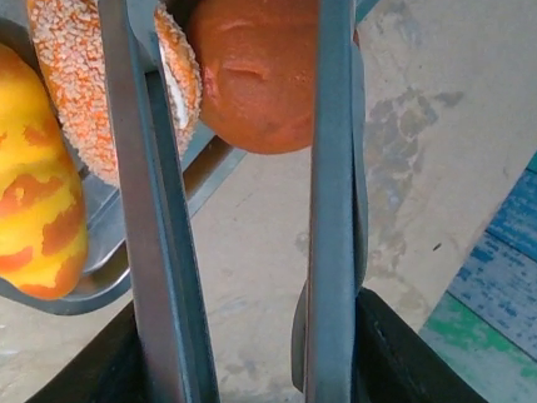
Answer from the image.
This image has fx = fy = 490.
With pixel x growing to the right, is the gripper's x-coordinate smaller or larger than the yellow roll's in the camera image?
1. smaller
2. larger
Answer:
2. larger
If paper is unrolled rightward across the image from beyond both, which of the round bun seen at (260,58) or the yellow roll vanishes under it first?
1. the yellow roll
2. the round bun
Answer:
1. the yellow roll
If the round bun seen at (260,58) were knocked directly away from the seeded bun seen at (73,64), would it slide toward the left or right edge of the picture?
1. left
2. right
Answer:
2. right
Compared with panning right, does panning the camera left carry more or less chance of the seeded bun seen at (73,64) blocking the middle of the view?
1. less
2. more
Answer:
2. more
